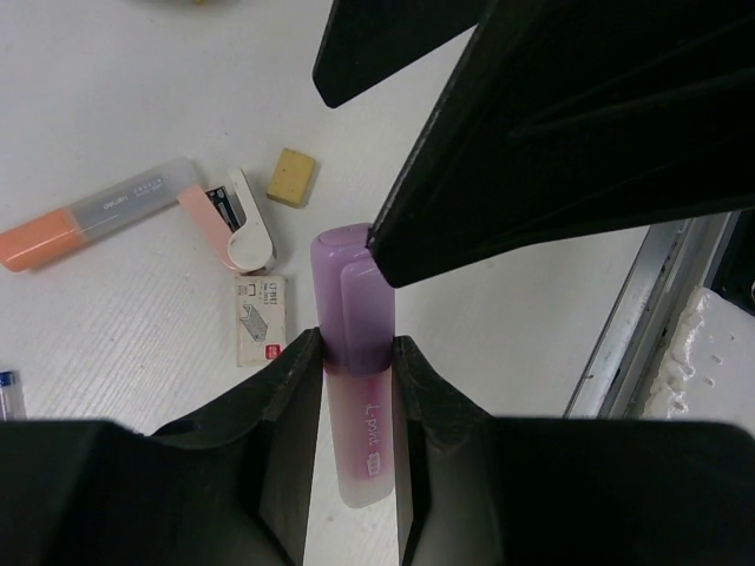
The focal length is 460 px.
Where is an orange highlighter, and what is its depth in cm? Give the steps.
Location: (32, 244)
Edges: (89, 196), (106, 234)
Size in pixels = √((106 − 89)² + (234 − 196)²) = 42 px
Physical size ≈ 2.3 cm
Distance from the camera = focal length × physical size / size in pixels = 460 × 2.3 / 42 = 25.2 cm
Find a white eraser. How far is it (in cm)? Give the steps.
Location: (261, 295)
Edges: (237, 321), (284, 320)
Size in pixels = √((284 − 237)² + (321 − 320)²) = 47 px
Physical size ≈ 2.7 cm
Distance from the camera = focal length × physical size / size in pixels = 460 × 2.7 / 47 = 26.4 cm
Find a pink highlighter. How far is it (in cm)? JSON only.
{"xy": [352, 291], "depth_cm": 11.9}
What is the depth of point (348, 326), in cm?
12.6
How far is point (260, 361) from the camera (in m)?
0.269
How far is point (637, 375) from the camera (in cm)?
32.7
